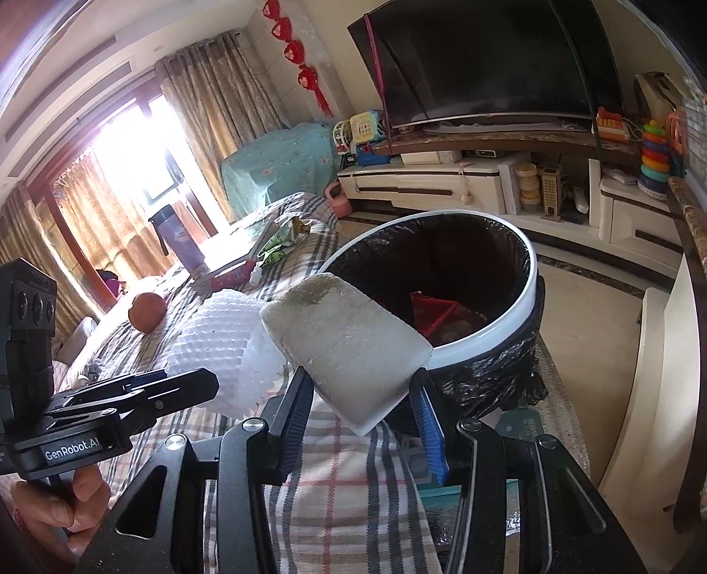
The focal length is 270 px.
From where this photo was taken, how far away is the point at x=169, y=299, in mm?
527
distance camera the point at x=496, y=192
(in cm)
90.7
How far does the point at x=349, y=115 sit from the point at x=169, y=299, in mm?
1785
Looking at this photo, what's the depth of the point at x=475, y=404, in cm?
17.3
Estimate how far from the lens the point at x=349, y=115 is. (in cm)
163.0
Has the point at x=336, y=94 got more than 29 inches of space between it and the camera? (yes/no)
Yes
